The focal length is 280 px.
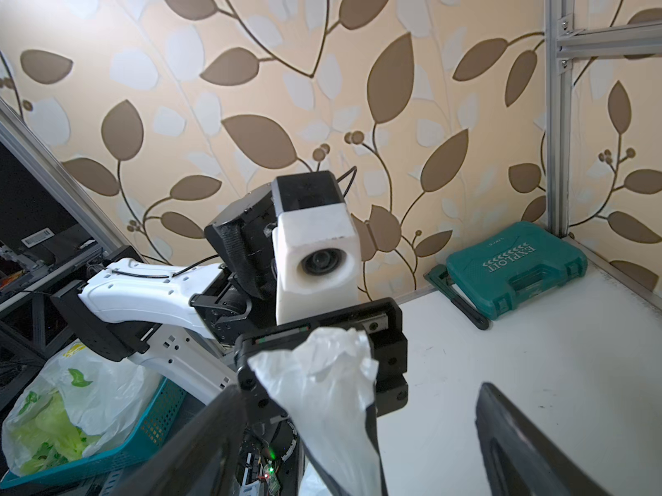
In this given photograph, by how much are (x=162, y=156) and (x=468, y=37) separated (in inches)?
25.81

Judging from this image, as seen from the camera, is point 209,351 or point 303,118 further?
point 303,118

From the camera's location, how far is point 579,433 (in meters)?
0.383

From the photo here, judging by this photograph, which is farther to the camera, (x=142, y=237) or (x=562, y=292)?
(x=142, y=237)

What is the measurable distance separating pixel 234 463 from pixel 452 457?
478 millimetres

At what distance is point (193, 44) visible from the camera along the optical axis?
0.516 m

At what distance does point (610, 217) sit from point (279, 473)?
0.811 meters

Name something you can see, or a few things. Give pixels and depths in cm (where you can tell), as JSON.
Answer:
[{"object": "white tuft", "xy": [321, 373]}, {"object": "teal tool case", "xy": [519, 266], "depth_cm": 59.1}]

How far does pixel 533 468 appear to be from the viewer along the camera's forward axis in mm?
63

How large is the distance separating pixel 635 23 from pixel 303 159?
585mm

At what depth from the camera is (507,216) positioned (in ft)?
2.277

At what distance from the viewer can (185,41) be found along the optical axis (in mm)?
514

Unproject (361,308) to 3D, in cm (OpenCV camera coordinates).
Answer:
(2.1, 3.7, 18.0)

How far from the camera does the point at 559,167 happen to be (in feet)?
1.975

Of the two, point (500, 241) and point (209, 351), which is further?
point (500, 241)

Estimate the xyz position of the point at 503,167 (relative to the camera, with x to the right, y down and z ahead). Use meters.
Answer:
(0.416, -0.181, 0.630)

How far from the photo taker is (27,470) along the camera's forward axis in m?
0.662

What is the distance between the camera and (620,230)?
1.687 ft
